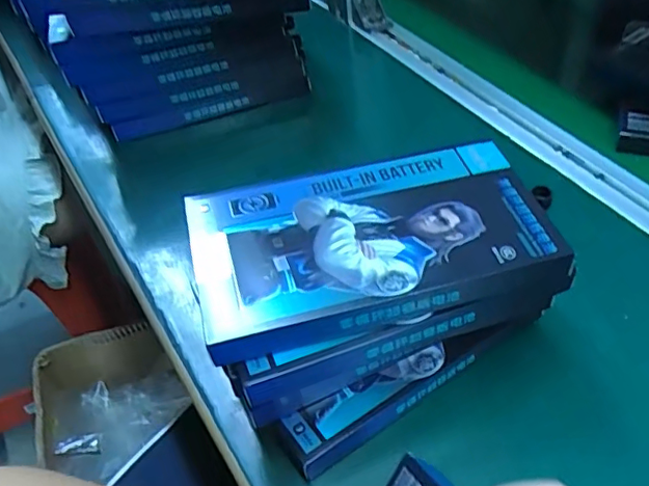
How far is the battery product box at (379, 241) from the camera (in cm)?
27.8
